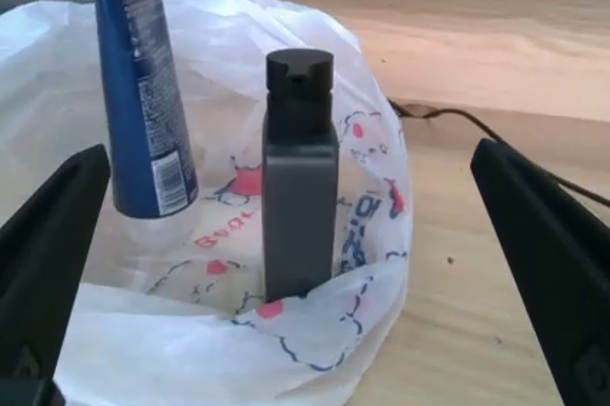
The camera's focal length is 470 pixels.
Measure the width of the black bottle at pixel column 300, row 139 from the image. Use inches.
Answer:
~1.3 inches
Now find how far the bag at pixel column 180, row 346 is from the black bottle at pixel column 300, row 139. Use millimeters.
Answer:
~108 millimeters
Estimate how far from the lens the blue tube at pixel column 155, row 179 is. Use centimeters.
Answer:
~28.1 centimeters
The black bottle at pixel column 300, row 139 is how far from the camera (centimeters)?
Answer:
~21.5 centimeters
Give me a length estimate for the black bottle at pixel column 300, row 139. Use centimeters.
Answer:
~12.2 centimeters
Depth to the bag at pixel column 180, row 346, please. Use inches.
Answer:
~8.3 inches
